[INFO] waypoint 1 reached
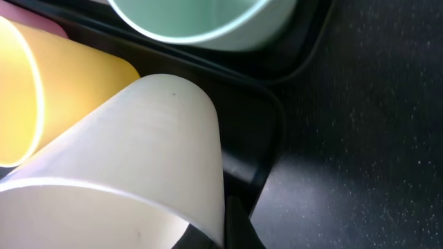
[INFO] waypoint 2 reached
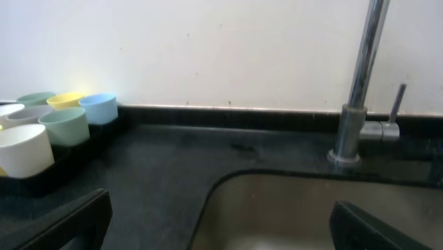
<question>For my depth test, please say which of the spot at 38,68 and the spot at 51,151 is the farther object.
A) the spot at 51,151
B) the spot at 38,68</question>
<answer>B</answer>
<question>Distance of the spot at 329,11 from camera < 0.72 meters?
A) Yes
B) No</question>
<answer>A</answer>
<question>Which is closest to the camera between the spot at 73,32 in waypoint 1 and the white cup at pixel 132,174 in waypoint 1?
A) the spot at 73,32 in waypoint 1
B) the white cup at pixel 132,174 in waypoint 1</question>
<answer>B</answer>
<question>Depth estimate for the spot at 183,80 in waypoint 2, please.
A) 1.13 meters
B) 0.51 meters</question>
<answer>B</answer>
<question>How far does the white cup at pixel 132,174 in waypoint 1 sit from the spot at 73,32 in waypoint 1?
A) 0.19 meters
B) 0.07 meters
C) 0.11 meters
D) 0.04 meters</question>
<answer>A</answer>
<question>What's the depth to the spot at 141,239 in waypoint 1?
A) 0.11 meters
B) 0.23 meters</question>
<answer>A</answer>
